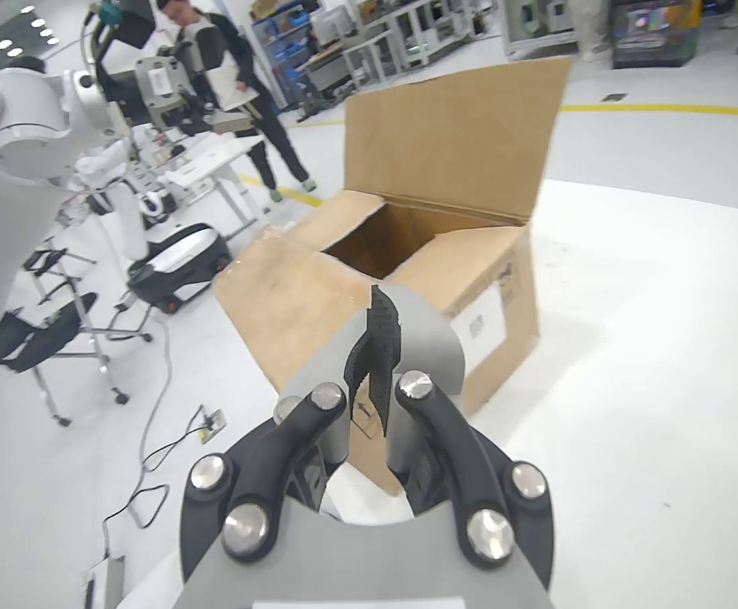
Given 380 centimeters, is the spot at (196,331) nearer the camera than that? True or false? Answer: True
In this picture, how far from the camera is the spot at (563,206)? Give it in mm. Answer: 503 millimeters.
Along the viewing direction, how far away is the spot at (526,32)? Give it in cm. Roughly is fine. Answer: It's about 272 centimeters away.
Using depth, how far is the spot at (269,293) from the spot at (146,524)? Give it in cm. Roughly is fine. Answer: Roughly 131 centimeters.
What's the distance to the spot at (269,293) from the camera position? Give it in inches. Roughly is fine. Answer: I'd say 13 inches.
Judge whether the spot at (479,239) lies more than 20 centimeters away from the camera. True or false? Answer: True
